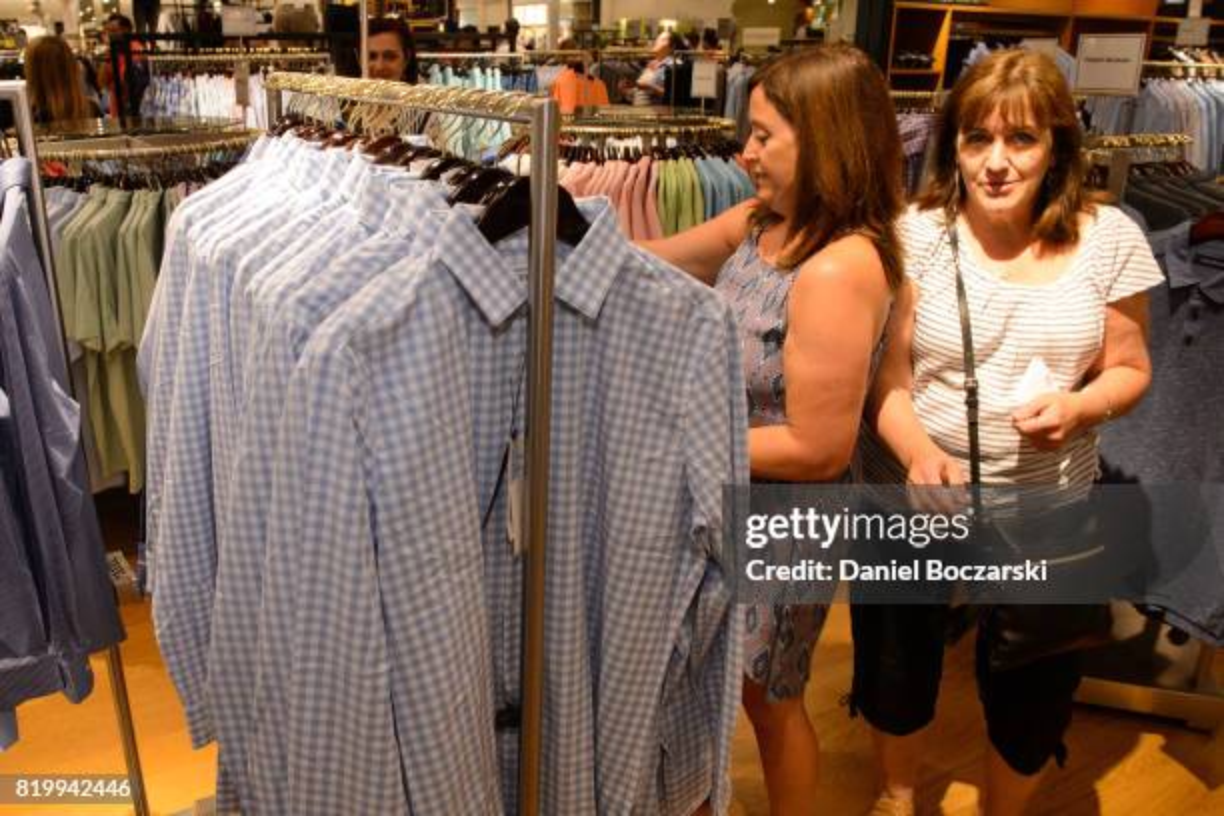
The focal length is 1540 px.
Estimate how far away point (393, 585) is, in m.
1.765
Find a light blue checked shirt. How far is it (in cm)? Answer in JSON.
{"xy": [191, 461], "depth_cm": 210.1}
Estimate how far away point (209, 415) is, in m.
2.112
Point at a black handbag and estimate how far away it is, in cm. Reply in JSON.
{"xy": [1085, 533], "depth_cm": 248.9}
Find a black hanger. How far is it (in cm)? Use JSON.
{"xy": [521, 213], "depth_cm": 183.1}
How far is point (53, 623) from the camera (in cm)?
217.7
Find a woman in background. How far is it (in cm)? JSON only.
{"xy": [805, 335], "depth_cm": 222.0}
